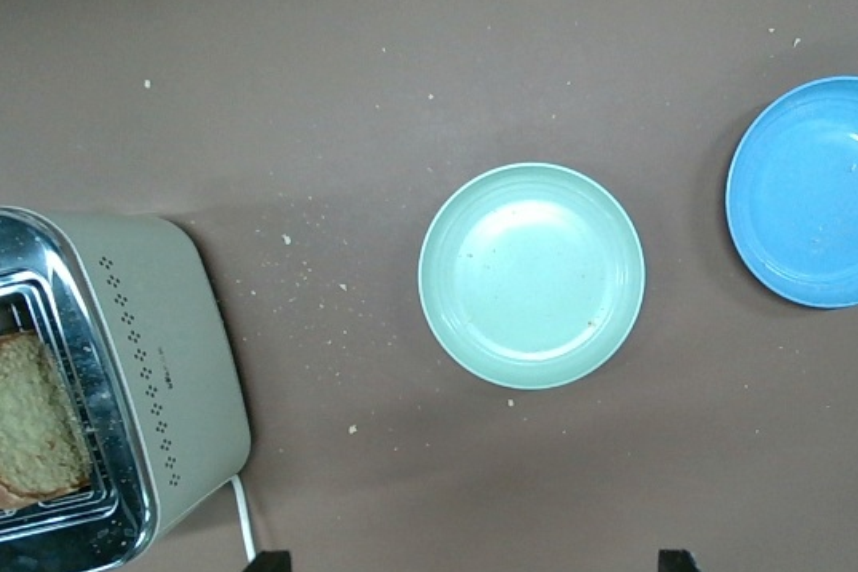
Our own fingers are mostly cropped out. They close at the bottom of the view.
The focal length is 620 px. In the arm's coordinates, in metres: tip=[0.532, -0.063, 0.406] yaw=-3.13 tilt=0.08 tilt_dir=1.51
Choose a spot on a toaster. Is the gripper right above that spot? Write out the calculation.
Toaster: at (112, 289)
Where the gripper would land: (508, 322)
Error right in the picture: about -0.262 m
Error up in the picture: about 0.050 m
Picture right, in the arm's axes = (cos(yaw), sin(yaw)) = (cos(-3.13), sin(-3.13)) = (-1.000, -0.012)
Picture up, in the arm's axes = (-sin(yaw), cos(yaw)) = (0.012, -1.000)
Move = error right * picture right + error up * picture up = -0.262 * (-1.000, -0.012) + 0.050 * (0.012, -1.000) = (0.263, -0.047) m
Target = tip + move = (0.532, -0.063) + (0.263, -0.047) = (0.795, -0.110) m
Length of the move = sqrt(0.263^2 + (-0.047)^2) = 0.267 m
Lined up (within 0.02 m)? 0.267 >= 0.02, so no
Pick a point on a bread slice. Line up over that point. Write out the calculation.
Bread slice: at (43, 454)
Where the gripper would land: (508, 322)
Error right in the picture: about -0.291 m
Error up in the picture: about -0.049 m
Picture right, in the arm's axes = (cos(yaw), sin(yaw)) = (cos(-3.13), sin(-3.13)) = (-1.000, -0.012)
Picture up, in the arm's axes = (-sin(yaw), cos(yaw)) = (0.012, -1.000)
Move = error right * picture right + error up * picture up = -0.291 * (-1.000, -0.012) + (-0.049) * (0.012, -1.000) = (0.290, 0.052) m
Target = tip + move = (0.532, -0.063) + (0.290, 0.052) = (0.822, -0.011) m
Length of the move = sqrt(0.290^2 + 0.052^2) = 0.295 m
Lined up before the move (within 0.02 m)? 0.295 >= 0.02, so no
